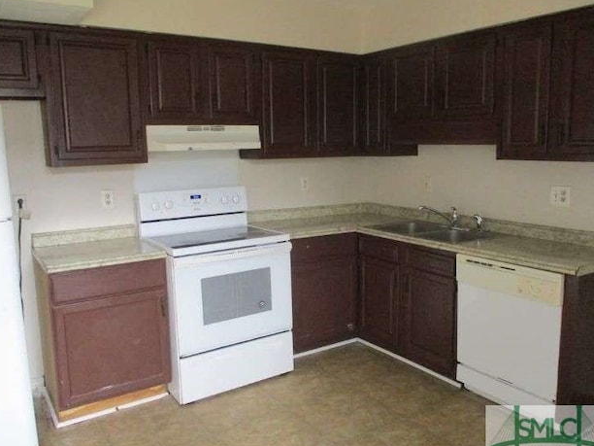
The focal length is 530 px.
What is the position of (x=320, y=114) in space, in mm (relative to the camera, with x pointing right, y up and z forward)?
(174, 794, 3859)

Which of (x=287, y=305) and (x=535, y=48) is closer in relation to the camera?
(x=535, y=48)

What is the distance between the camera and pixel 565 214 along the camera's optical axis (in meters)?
3.05

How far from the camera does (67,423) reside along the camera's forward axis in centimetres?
291

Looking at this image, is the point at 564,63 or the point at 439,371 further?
the point at 439,371

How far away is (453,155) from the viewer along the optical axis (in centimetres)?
368

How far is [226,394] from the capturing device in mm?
3215

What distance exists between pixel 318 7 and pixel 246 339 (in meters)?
2.50

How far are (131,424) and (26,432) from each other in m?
0.54

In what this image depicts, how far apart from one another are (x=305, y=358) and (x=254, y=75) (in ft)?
6.48

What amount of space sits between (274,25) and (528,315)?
2.55 m

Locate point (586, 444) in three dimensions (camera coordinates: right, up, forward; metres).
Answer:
(1.42, -1.08, 2.58)

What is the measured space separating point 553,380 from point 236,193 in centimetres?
226

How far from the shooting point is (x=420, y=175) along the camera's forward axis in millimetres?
3973

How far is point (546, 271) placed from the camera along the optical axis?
2.57 m

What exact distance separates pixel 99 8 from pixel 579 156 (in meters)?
2.79

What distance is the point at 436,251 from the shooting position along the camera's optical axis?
124 inches

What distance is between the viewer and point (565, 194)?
303cm

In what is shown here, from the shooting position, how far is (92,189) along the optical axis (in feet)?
10.9

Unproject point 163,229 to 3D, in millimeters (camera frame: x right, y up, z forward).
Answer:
(-871, -44, 3450)

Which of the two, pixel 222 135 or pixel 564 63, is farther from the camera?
pixel 222 135
